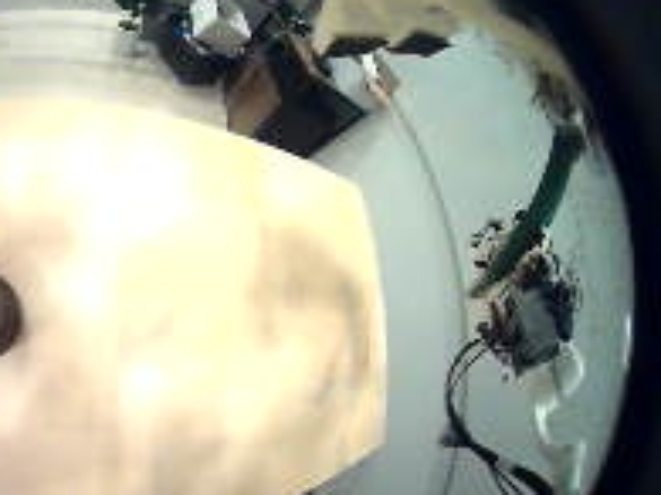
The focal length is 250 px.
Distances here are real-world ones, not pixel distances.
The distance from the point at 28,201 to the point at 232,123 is 1.548 meters.
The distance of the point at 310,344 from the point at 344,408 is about 0.192 meters.
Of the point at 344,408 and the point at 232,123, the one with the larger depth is the point at 232,123.
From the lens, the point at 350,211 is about 0.775 meters away.
